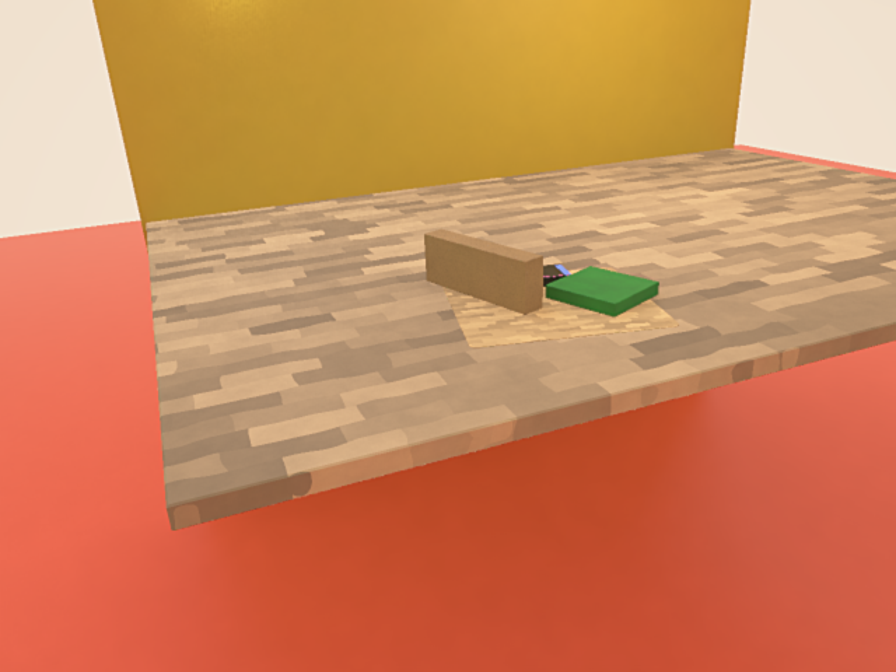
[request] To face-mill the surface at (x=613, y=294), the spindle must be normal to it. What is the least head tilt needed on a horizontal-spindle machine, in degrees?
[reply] 89
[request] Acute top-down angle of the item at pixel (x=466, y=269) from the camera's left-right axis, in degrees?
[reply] 49
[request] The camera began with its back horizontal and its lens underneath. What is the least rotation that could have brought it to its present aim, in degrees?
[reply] 66
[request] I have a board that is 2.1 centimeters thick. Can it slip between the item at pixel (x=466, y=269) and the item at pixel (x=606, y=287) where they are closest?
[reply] Yep.
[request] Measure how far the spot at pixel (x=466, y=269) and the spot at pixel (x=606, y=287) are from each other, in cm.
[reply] 20.9
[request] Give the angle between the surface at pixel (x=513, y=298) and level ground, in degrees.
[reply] 90
